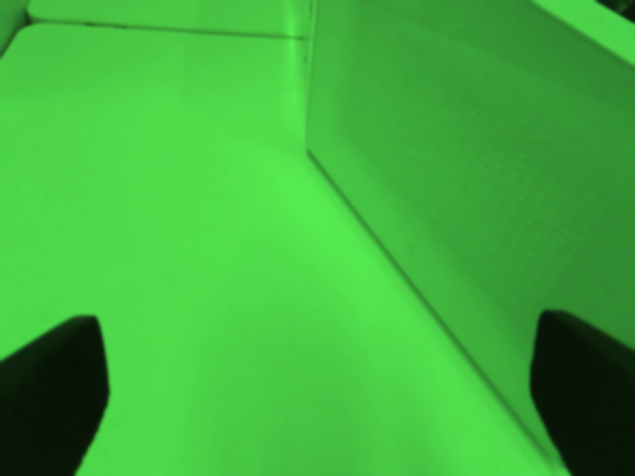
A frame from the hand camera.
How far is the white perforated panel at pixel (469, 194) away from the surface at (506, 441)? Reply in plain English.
I'd say 0.172 m.

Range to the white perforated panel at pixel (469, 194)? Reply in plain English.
0.349 m, roughly.

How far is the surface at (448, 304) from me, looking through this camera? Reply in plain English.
It's 0.419 m away.

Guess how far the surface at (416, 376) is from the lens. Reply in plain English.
Looks like 0.403 m.

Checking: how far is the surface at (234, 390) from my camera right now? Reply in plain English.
Maybe 0.388 m.

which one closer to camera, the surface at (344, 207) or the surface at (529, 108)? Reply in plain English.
Going with the surface at (529, 108).

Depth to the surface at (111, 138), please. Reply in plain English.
Roughly 0.552 m.

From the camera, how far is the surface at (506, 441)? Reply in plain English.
Maybe 0.376 m.

